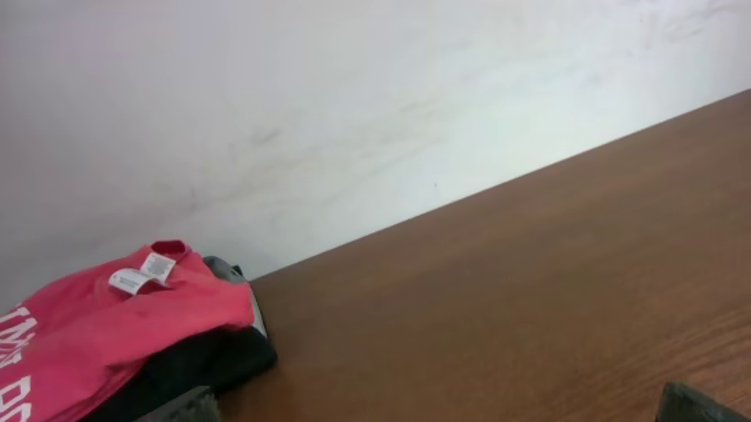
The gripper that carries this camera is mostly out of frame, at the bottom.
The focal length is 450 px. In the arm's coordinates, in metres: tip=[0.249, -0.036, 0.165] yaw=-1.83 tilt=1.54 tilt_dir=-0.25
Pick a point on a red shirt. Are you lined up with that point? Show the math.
Red shirt: at (79, 336)
Spot straight below the gripper: below the picture
Offset right in the picture ≈ -0.324 m
Offset up in the picture ≈ 0.212 m
Picture right, in the arm's axes = (cos(yaw), sin(yaw)) = (cos(-1.83), sin(-1.83)) = (-0.256, -0.967)
Picture up, in the arm's axes = (-sin(yaw), cos(yaw)) = (0.967, -0.256)
Move = offset right × picture right + offset up × picture up = -0.324 × (-0.256, -0.967) + 0.212 × (0.967, -0.256) = (0.288, 0.259) m
Goal = tip + move = (0.249, -0.036) + (0.288, 0.259) = (0.537, 0.223) m
Distance to move = √(0.288² + 0.259²) = 0.387 m
Lined up (within 0.02 m)? 0.387 ≥ 0.02, so no
